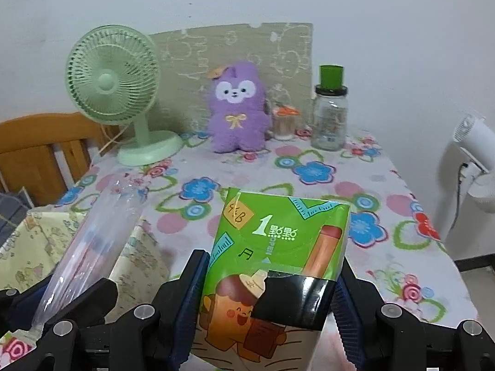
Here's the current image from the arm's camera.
Starting at the green desk fan in the picture, which direction, right or left, leads horizontally to the fluffy purple plush toy?
(a) right
(b) left
a

Seen from the camera, in which direction would pushing the green desk fan sideways never bring it nearer to the fluffy purple plush toy: left or right?
(a) left
(b) right
a

